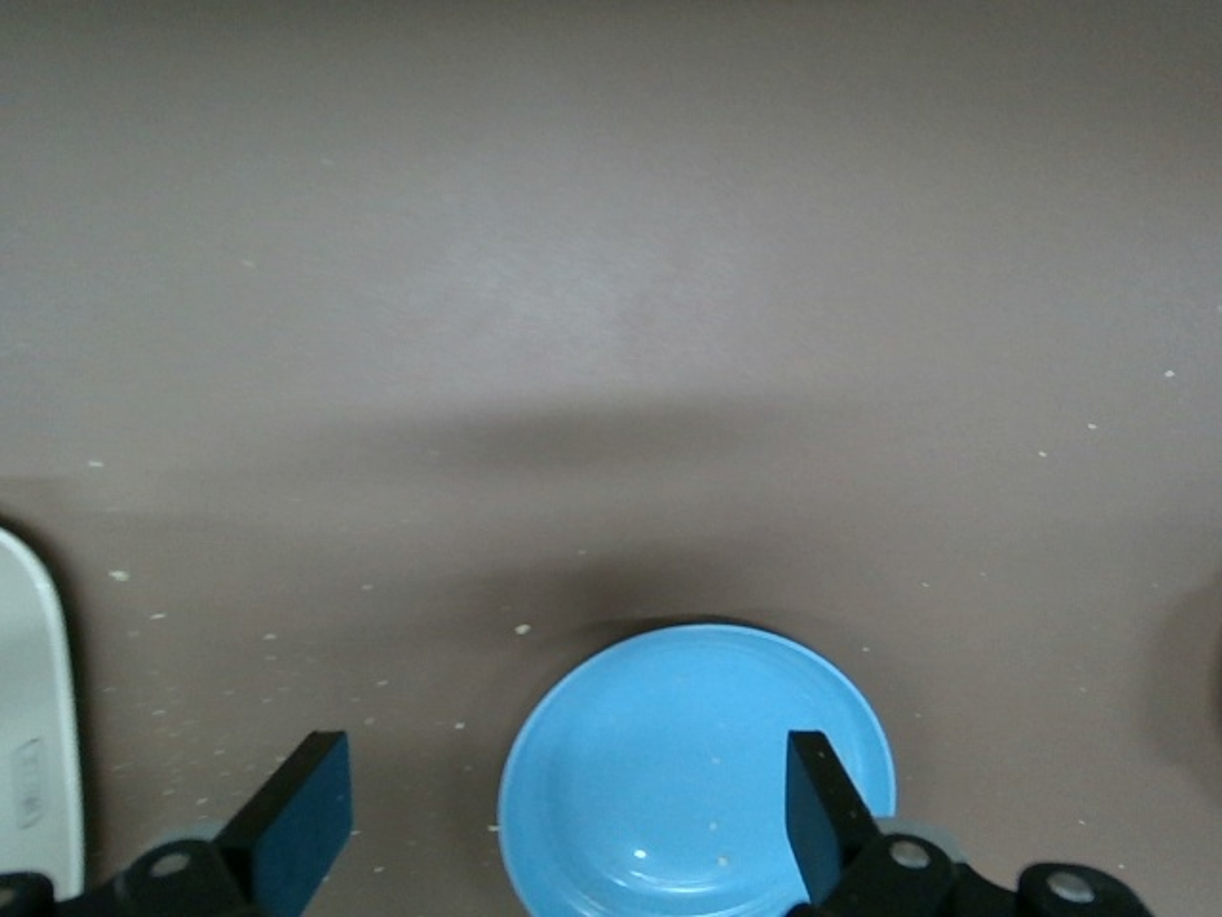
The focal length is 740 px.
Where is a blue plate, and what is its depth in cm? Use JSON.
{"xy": [642, 782], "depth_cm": 38.2}
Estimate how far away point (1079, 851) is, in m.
0.411
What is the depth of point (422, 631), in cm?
36.9
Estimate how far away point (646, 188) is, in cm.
34.3
